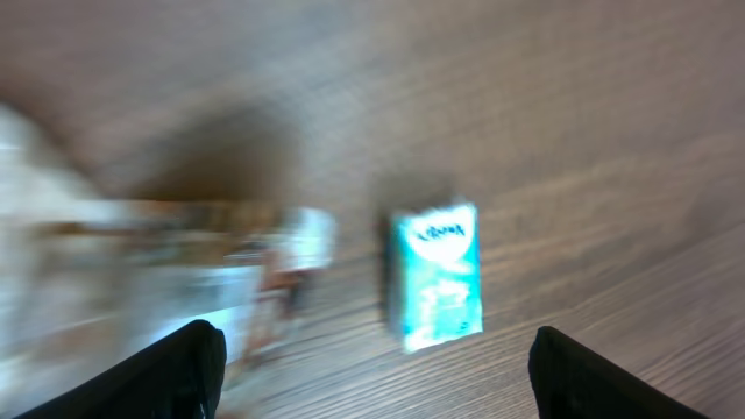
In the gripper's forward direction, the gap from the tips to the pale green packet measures 8.7 centimeters.
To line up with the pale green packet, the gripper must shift right.
